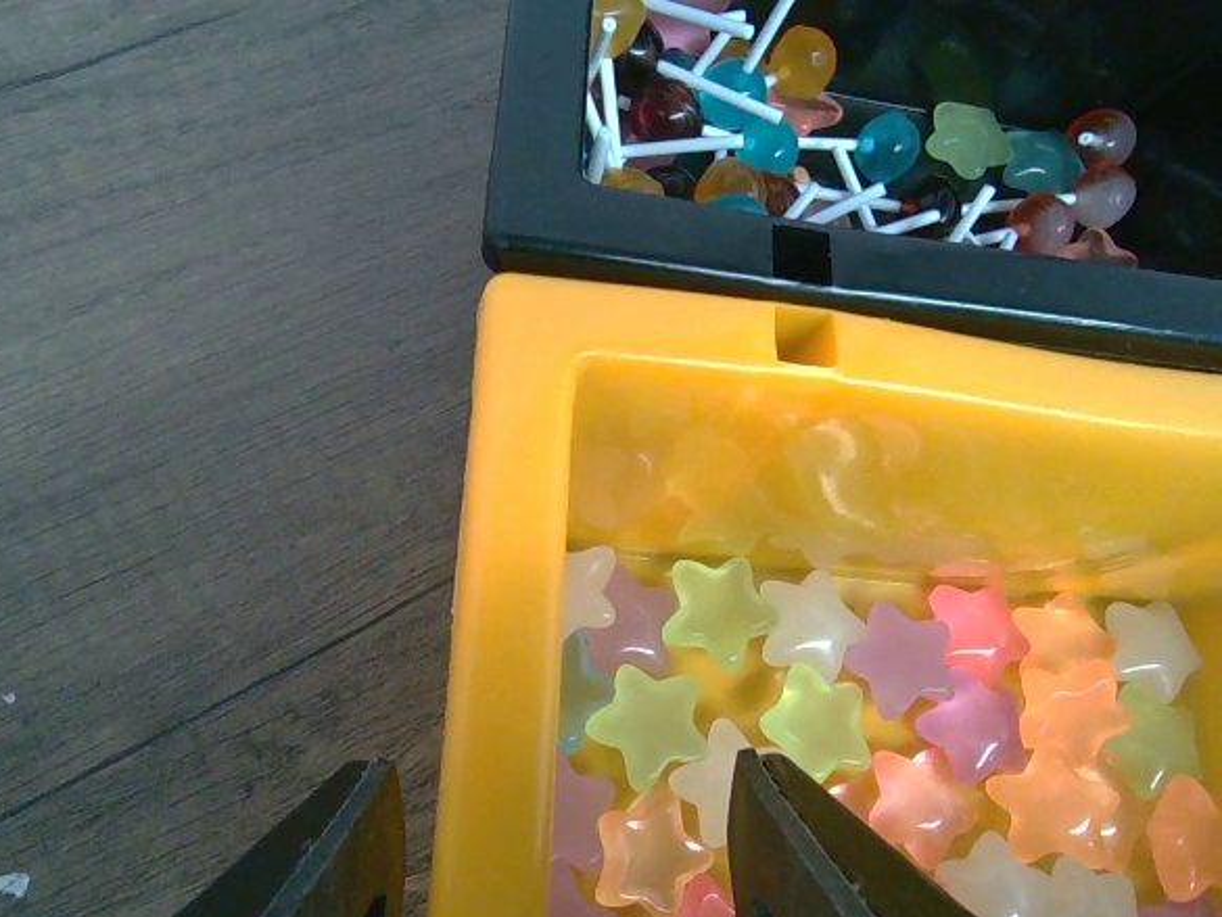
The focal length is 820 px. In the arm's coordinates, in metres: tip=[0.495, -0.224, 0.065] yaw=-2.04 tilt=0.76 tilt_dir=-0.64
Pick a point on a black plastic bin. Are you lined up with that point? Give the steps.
Black plastic bin: pixel (1062, 61)
Spot straight below the gripper: (521, 796)
Error right in the picture ≈ 0.120 m
Error up in the picture ≈ 0.156 m
Picture right, in the arm's axes = (cos(yaw), sin(yaw)) = (cos(-2.04), sin(-2.04)) = (-0.452, -0.892)
Picture up, in the arm's axes = (-sin(yaw), cos(yaw)) = (0.892, -0.452)
Move = error right * picture right + error up * picture up = 0.120 * (-0.452, -0.892) + 0.156 * (0.892, -0.452) = (0.085, -0.178) m
Target = tip + move = (0.495, -0.224) + (0.085, -0.178) = (0.580, -0.402) m
Length of the move = sqrt(0.085^2 + (-0.178)^2) = 0.197 m
Lined up (within 0.02 m)? 0.197 >= 0.02, so no
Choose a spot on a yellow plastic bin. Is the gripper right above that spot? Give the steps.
Yellow plastic bin: pixel (663, 427)
Spot straight below the gripper: (521, 796)
Error right in the picture ≈ 0.011 m
Error up in the picture ≈ 0.044 m
Picture right, in the arm's axes = (cos(yaw), sin(yaw)) = (cos(-2.04), sin(-2.04)) = (-0.452, -0.892)
Picture up, in the arm's axes = (-sin(yaw), cos(yaw)) = (0.892, -0.452)
Move = error right * picture right + error up * picture up = 0.011 * (-0.452, -0.892) + 0.044 * (0.892, -0.452) = (0.034, -0.030) m
Target = tip + move = (0.495, -0.224) + (0.034, -0.030) = (0.529, -0.254) m
Length of the move = sqrt(0.034^2 + (-0.030)^2) = 0.045 m
Lined up (within 0.02 m)? 0.045 >= 0.02, so no
